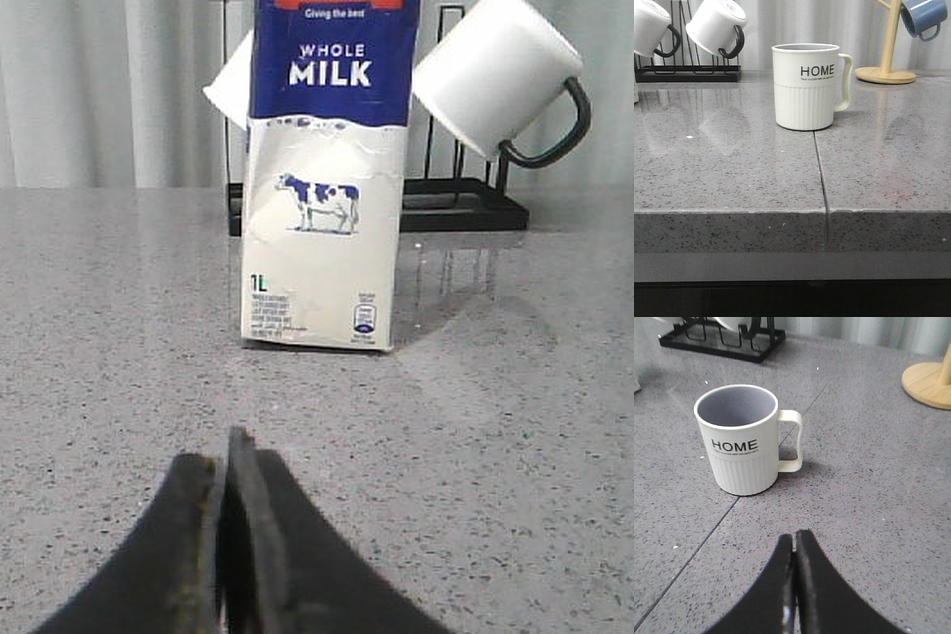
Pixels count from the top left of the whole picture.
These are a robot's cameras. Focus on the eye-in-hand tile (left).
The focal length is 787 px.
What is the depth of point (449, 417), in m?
0.330
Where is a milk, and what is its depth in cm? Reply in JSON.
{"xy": [326, 176], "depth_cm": 35.9}
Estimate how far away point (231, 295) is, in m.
0.478
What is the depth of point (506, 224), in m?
0.600
